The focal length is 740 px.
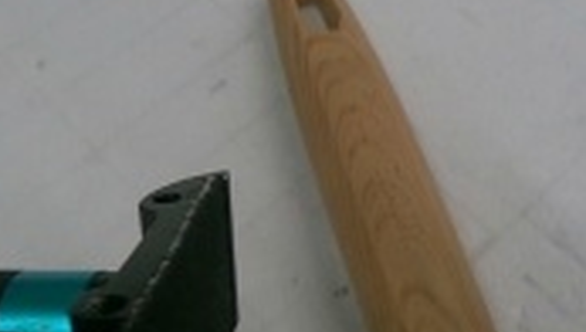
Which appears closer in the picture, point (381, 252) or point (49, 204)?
point (381, 252)

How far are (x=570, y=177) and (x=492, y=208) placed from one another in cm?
2.0

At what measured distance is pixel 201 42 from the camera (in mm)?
186

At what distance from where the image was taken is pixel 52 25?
0.193 metres

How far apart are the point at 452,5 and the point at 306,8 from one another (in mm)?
39

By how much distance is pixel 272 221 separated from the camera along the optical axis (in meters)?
0.159

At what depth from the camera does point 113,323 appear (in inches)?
2.66

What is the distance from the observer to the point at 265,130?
0.171 meters

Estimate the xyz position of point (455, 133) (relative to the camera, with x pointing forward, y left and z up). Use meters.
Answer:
(0.167, -0.038, 0.007)

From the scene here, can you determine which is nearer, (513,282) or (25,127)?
(513,282)

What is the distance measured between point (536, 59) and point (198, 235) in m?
0.117

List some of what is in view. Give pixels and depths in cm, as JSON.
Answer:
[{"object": "light wooden handle", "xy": [391, 232], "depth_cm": 13.2}]

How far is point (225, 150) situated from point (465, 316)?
0.071m

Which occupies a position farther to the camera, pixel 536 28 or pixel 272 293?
pixel 536 28

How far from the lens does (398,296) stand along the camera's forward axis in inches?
4.96

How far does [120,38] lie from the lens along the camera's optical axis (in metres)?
0.188

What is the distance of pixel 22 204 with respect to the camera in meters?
0.166

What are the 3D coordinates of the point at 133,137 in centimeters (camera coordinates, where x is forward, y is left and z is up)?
(17.3, 3.6, 0.6)
